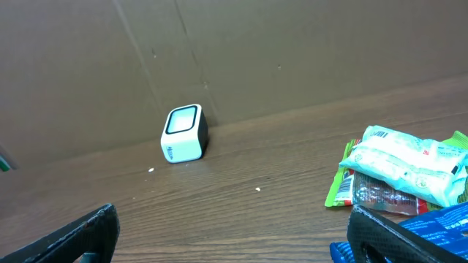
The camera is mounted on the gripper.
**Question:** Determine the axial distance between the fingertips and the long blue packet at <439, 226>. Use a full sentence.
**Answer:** For the fingertips to be even with the long blue packet at <439, 226>, the arm must advance 74 millimeters.

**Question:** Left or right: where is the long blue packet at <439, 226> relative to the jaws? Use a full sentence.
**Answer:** Horizontally, the long blue packet at <439, 226> is offset from the gripper to the right.

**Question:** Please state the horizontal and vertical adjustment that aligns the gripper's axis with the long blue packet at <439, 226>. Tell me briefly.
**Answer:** Move 173 millimeters to the right and 83 millimeters down.

